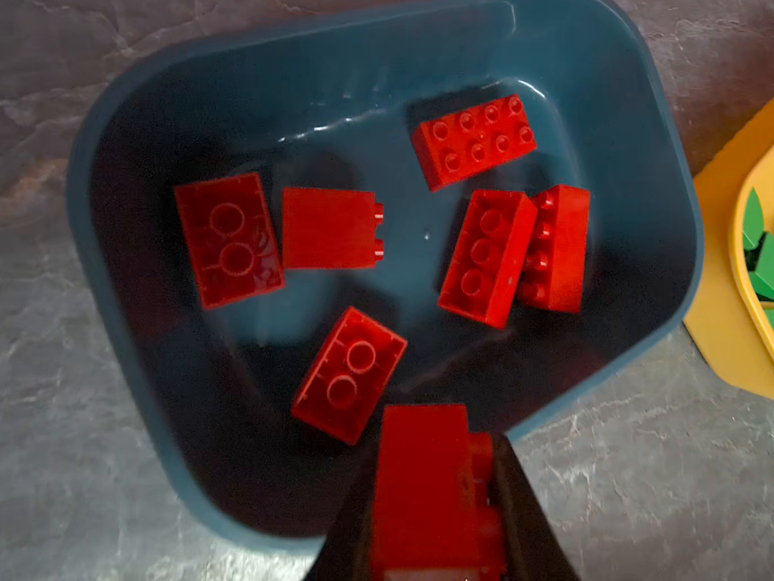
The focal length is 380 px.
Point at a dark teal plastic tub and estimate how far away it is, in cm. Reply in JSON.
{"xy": [302, 102], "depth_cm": 17.3}
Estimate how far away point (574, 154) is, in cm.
23.9
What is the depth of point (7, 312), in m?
0.15
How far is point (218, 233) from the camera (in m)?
0.15
